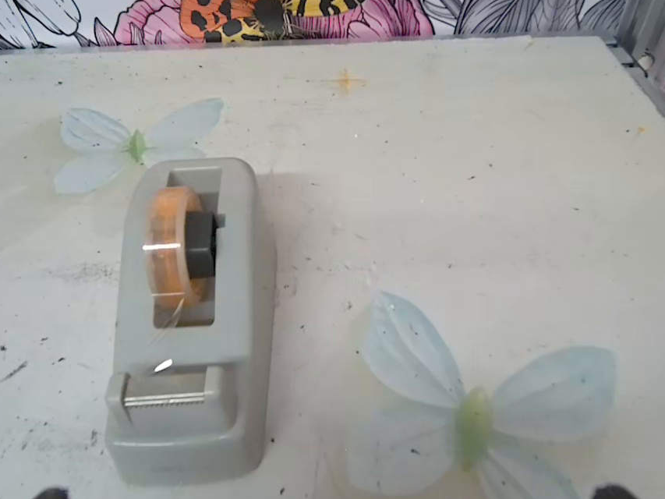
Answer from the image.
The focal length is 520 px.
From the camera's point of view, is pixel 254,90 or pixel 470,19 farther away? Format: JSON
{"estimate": "pixel 470,19"}
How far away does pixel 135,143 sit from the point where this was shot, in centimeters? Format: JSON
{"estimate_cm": 32.3}
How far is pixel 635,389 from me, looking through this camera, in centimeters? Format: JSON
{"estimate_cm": 21.6}
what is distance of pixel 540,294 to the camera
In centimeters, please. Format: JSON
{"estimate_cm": 24.7}
